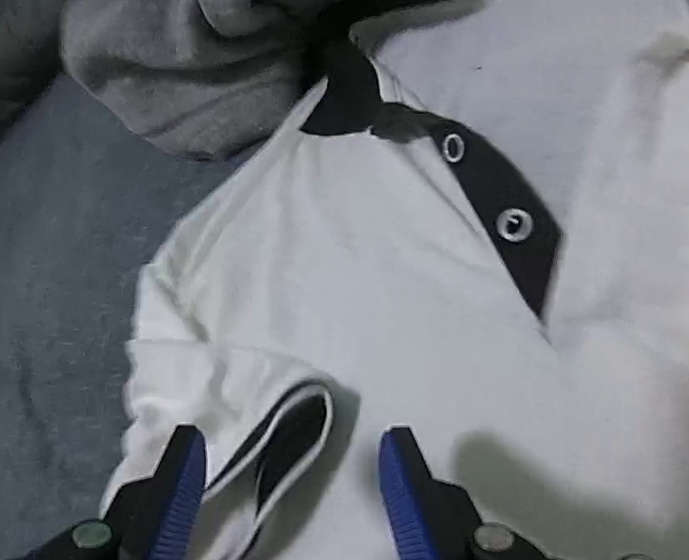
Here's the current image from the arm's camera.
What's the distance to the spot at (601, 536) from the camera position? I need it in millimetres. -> Roughly 125 mm from the viewpoint.
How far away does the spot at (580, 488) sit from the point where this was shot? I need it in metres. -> Maybe 0.135 m.
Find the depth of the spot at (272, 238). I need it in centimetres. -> I'd say 25.6 cm.
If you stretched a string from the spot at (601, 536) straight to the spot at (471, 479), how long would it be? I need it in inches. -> About 1.9 in apart.
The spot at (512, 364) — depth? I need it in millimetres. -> 164 mm from the camera.
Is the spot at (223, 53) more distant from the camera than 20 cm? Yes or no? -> yes
